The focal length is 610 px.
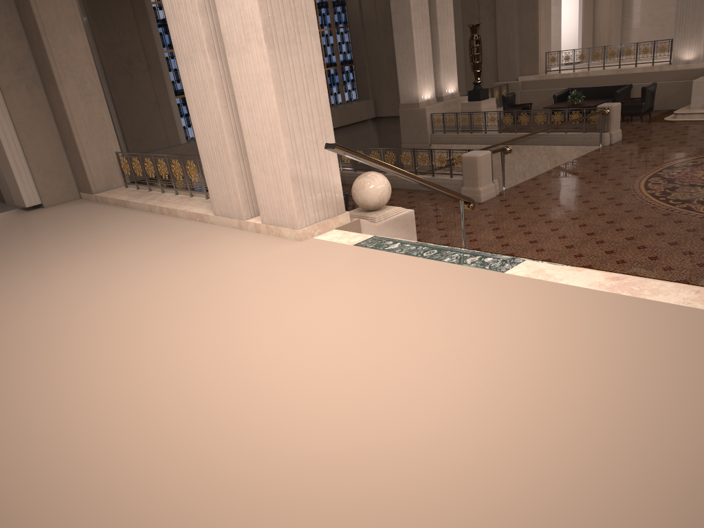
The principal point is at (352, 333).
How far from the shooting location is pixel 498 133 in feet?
49.8

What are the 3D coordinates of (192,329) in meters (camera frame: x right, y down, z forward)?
(-1.26, -0.03, 4.79)

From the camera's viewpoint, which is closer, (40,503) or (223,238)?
(40,503)

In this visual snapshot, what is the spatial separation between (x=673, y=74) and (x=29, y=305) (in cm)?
1666

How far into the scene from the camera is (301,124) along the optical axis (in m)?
6.24

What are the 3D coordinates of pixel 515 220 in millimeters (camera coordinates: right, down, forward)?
(2527, -1752, 9376)

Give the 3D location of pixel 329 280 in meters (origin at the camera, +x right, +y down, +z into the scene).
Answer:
(-0.20, -0.46, 5.34)

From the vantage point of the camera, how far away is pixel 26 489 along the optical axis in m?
3.17

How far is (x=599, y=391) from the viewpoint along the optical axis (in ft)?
10.6

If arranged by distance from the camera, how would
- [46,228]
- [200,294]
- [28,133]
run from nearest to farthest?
1. [200,294]
2. [46,228]
3. [28,133]

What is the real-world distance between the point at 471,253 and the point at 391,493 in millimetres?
3200

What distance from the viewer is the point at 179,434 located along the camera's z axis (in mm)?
3445

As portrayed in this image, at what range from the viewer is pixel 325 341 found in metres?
4.26

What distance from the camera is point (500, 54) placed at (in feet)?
63.4

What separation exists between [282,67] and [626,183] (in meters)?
6.92

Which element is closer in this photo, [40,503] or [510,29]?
[40,503]

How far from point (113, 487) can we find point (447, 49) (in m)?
16.7

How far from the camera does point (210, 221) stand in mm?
7851

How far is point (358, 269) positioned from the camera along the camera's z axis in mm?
5508

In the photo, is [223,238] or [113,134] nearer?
[223,238]

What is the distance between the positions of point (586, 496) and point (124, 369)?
3.18 meters

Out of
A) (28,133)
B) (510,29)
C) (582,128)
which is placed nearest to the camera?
(28,133)

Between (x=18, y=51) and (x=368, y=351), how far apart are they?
30.7 feet
